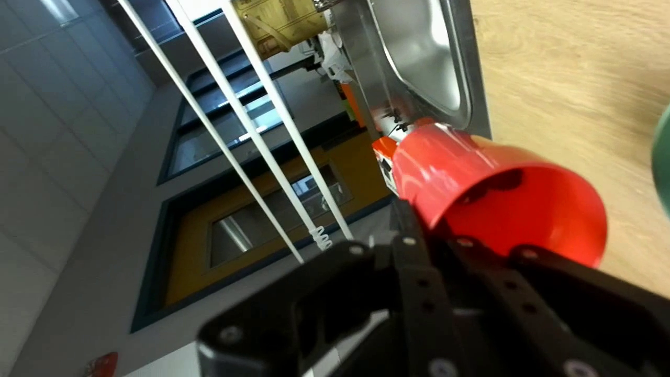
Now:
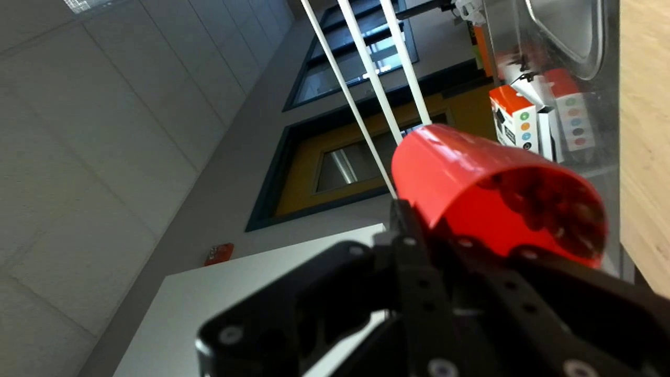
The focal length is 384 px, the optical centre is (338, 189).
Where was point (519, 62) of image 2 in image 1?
[392, 115]
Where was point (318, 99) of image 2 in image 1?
[197, 167]
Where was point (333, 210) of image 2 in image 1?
[233, 282]
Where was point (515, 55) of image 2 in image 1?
[387, 108]
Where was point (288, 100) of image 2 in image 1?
[162, 172]
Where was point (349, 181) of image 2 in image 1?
[245, 249]
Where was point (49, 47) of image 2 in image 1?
out of view
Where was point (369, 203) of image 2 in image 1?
[271, 271]
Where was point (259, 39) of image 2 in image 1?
[118, 113]
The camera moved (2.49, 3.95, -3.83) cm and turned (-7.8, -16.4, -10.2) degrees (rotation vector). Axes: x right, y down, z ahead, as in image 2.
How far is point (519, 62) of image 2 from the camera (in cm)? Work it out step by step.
In image 1: (392, 115)
Lens distortion: small
Corrected for the turn = (392, 115) rotated by (7.8, 16.4, 10.2) degrees = (536, 72)
Parallax in x = 536 - 519 = 17 px
Pixels from centre = 536 - 338 = 198 px
Depth = (focal length × move right - pixels from centre × move ahead) / parallax = (384 × 2.49 - 198 × (-3.83)) / 17 = (956.16 - (-758.34)) / 17 = 1714.5 / 17 = 100.9 cm
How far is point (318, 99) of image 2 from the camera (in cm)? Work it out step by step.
In image 1: (197, 167)
Lens distortion: small
Corrected for the turn = (197, 167) rotated by (7.8, 16.4, 10.2) degrees = (321, 102)
Parallax in x = 321 - 318 = 3 px, too small to triangulate
Depth by eye ≈ 400.7 cm
